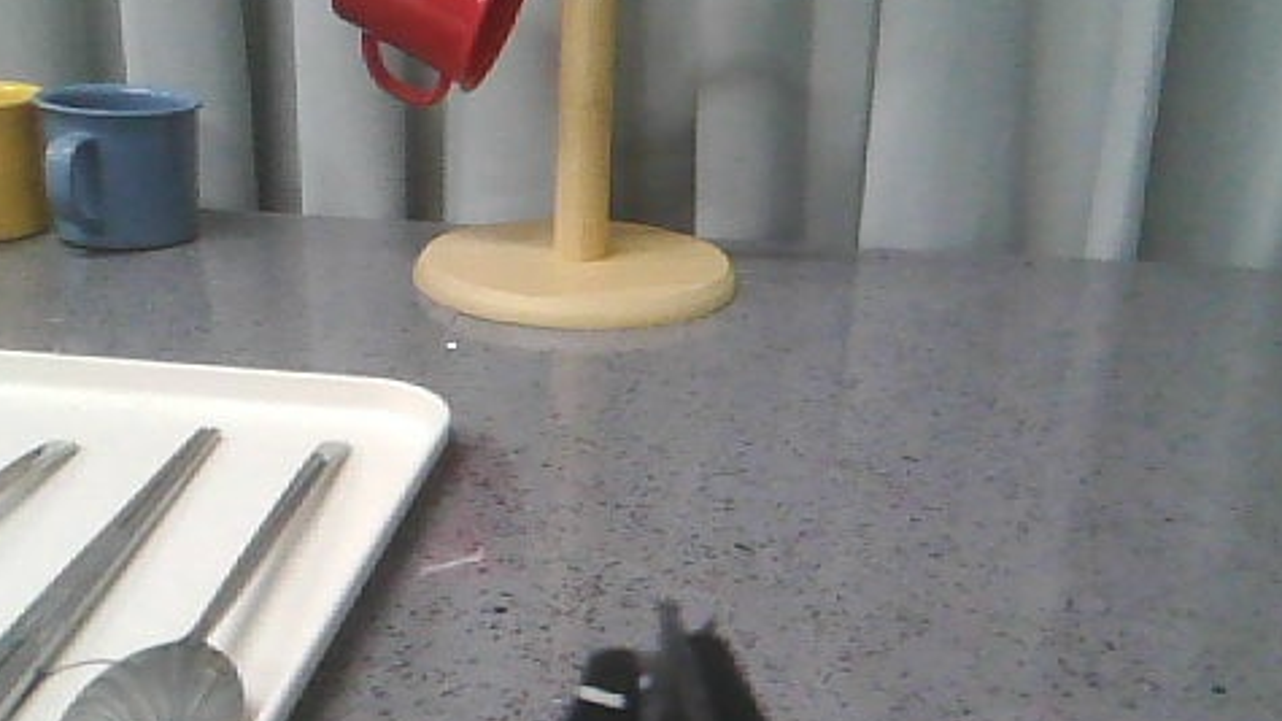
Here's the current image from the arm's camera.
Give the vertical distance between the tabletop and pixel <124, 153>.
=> 0.045 m
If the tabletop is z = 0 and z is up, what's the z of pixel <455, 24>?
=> 0.117 m
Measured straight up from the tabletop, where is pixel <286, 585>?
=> 0.000 m
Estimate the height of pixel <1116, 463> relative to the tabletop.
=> 0.000 m
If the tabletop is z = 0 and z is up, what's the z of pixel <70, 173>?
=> 0.036 m
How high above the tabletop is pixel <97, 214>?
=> 0.016 m
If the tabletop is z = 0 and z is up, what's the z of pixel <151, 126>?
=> 0.057 m
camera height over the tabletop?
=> 0.173 m
